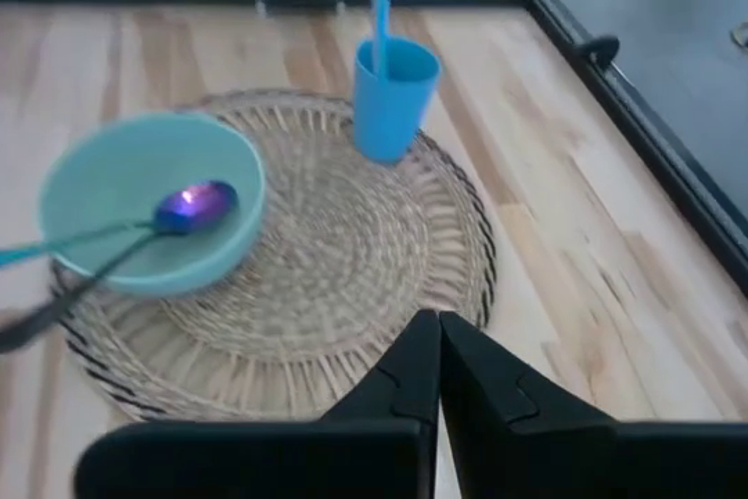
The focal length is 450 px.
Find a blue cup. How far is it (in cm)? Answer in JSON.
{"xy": [389, 99], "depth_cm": 39.7}
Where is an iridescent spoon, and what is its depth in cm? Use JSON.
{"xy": [196, 207], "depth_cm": 35.2}
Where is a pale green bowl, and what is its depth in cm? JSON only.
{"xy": [155, 153], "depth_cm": 36.6}
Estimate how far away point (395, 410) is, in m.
0.06
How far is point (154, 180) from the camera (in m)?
0.38
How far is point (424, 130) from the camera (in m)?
0.52
